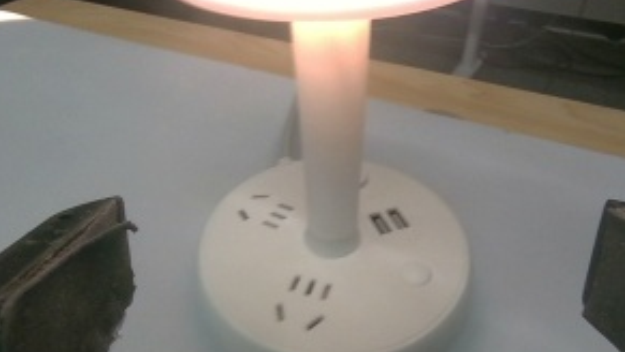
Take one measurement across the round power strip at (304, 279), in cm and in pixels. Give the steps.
Real size: about 10.5 cm
Edge pixels: (200, 279), (467, 279)
Size in the image = 467 - 200 = 267 px
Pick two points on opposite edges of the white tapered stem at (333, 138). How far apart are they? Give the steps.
Real size: about 2.0 cm
Edge pixels: (301, 138), (361, 138)
Size in the image = 361 - 301 = 60 px
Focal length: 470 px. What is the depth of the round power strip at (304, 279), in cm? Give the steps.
Depth = focal length * real size / size in the image = 470 * 10.5 / 267 = 18.5 cm
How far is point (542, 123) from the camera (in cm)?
35.1
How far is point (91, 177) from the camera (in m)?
0.282
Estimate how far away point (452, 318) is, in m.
0.174
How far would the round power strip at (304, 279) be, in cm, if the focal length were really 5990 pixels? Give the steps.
Depth = focal length * real size / size in the image = 5990 * 10.5 / 267 = 235.6 cm
